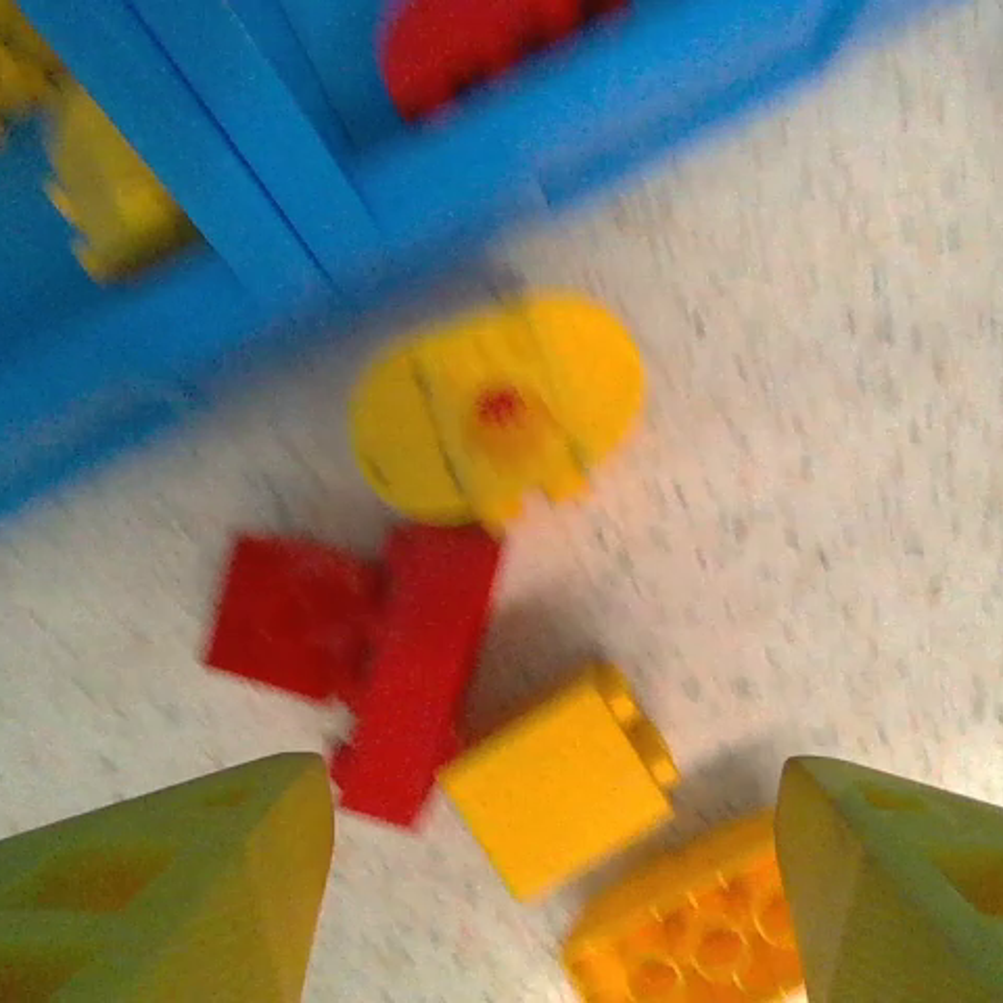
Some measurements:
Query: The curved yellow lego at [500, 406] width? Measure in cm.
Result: The curved yellow lego at [500, 406]: about 3.8 cm.
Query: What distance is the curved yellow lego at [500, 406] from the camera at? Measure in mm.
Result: About 168 mm from the camera.
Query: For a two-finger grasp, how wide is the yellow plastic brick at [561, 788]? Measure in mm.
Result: I'd estimate 44 mm.
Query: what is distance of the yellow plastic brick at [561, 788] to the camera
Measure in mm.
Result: It's 168 mm away.
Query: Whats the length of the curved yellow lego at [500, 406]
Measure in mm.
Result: Around 61 mm, longest side.
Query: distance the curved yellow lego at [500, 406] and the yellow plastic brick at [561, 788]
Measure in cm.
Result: Somewhere around 8.0 cm.
